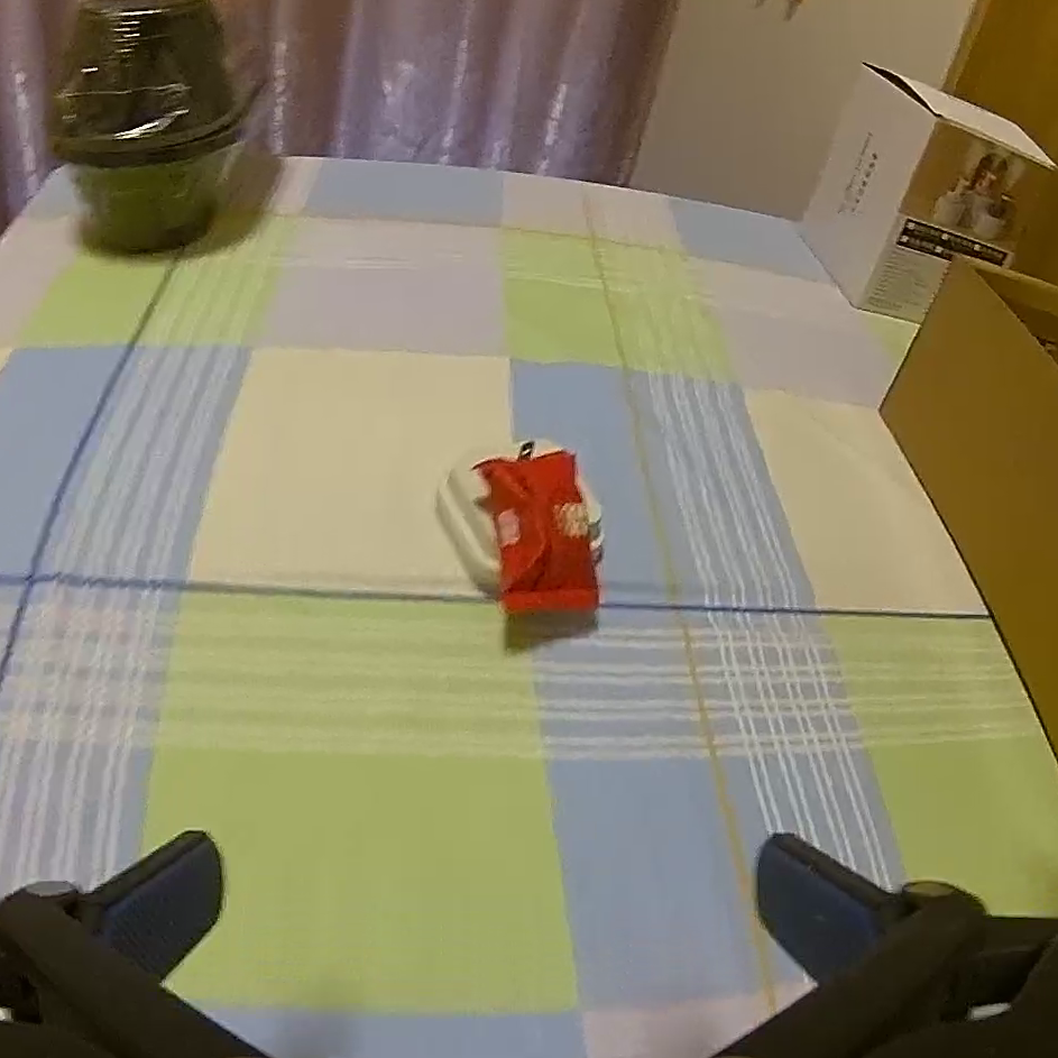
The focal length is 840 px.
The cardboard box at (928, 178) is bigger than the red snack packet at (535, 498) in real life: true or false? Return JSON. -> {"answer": "true"}
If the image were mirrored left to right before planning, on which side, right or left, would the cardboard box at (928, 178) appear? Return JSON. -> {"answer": "left"}
